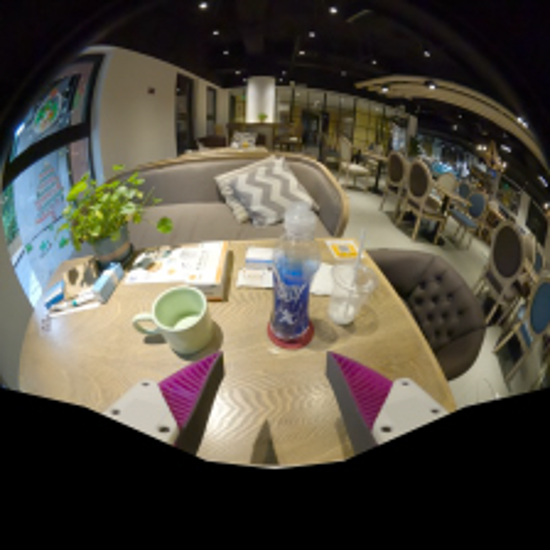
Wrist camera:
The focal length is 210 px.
[INFO] the potted green plant at (104, 217) z-depth: 40.9 cm.
[INFO] Euclidean the potted green plant at (104, 217)–the spot at pixel (448, 273): 118.3 cm.
[INFO] less depth (the spot at pixel (288, 298) vs the book at (197, 261)): The spot at pixel (288, 298).
[INFO] camera depth of the wooden table at (259, 369): 33.8 cm.
[INFO] farther object (the dark armchair at (443, 300) | the chevron cushion at (261, 187)): The chevron cushion.
[INFO] camera depth of the pale green mug at (178, 313): 38.7 cm.
[INFO] camera depth of the spot at pixel (349, 146): 308.6 cm.
